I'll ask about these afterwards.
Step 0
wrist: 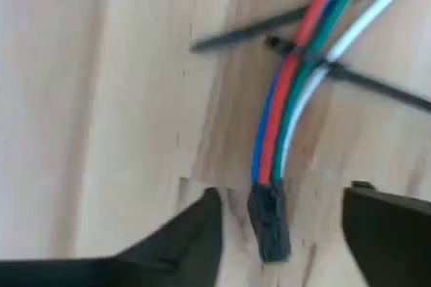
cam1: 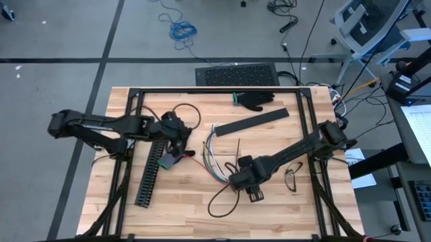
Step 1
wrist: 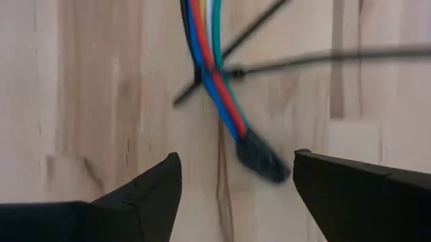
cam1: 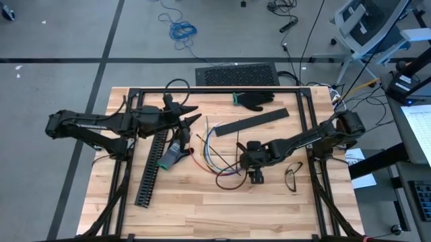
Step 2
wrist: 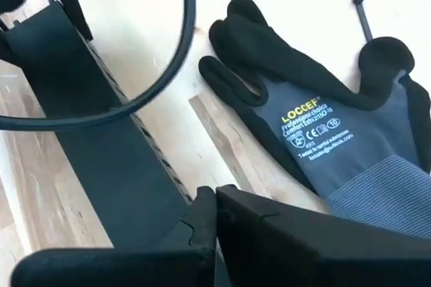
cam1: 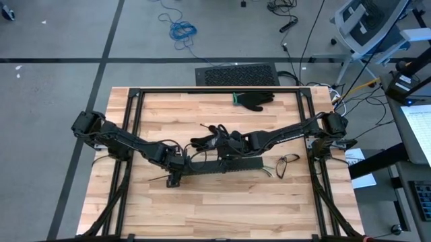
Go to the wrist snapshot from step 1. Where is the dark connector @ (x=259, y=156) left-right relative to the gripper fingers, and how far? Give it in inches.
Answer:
right 0.6 inches
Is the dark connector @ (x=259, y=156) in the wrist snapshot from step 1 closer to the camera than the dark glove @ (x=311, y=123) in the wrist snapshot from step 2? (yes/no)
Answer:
yes
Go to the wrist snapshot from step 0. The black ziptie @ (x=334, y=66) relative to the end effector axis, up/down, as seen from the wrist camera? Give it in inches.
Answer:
up 1.6 inches
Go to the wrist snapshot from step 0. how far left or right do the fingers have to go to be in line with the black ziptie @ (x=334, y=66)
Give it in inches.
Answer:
right 0.9 inches
